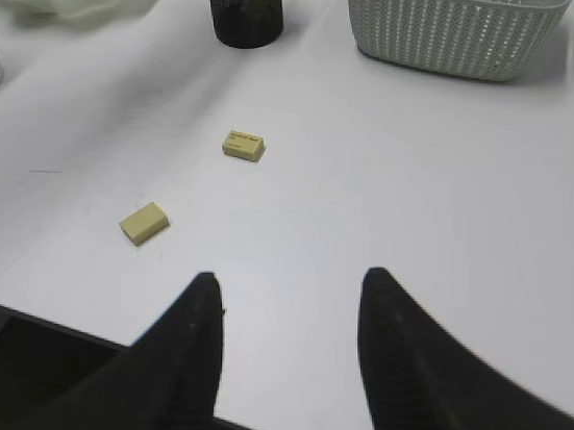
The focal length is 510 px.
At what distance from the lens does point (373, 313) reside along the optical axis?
0.105 m

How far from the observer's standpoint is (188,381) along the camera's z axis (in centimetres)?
8.7

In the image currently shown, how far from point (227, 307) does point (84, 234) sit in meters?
0.133

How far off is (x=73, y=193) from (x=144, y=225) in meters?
0.081

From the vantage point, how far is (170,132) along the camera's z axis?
1.531 ft

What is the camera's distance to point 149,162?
1.463ft

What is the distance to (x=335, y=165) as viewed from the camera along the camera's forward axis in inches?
17.15

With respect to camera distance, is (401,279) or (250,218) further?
(250,218)

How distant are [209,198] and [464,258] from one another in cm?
20.4

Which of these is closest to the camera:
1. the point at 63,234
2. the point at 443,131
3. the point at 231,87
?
the point at 63,234

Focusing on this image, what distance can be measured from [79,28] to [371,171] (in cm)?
36.8

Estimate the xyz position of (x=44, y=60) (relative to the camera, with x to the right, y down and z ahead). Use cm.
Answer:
(-25.1, -16.0, 53.5)

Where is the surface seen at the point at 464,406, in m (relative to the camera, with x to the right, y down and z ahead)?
(0.024, 0.026, 0.069)

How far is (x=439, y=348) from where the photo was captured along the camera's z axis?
85 millimetres

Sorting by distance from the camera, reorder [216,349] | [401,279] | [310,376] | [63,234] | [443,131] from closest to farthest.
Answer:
[216,349] < [310,376] < [401,279] < [63,234] < [443,131]

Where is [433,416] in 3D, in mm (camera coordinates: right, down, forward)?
(20, 27, 69)

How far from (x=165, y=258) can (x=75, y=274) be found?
65 millimetres

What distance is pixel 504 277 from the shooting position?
36.5 cm

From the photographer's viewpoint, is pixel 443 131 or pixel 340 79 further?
pixel 340 79

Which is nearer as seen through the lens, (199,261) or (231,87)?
(199,261)

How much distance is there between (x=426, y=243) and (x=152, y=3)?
1.392 feet

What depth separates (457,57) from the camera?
475mm

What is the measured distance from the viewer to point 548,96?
0.474 metres
